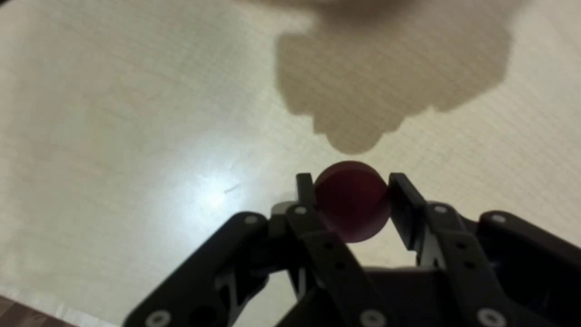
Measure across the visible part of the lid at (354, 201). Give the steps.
Physical size ≈ 4.1 cm
Edges: (328, 167), (378, 232)
Size in pixels = √((378 - 328)² + (232 - 167)²) = 82 px
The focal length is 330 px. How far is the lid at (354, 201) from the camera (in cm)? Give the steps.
Depth = focal length · physical size / size in pixels = 330 · 4.1 / 82 = 16.5 cm
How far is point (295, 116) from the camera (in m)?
0.222
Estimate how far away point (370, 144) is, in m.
0.230
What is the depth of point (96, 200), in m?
0.234
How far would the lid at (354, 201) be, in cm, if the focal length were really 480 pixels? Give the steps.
Depth = focal length · physical size / size in pixels = 480 · 4.1 / 82 = 24.0 cm
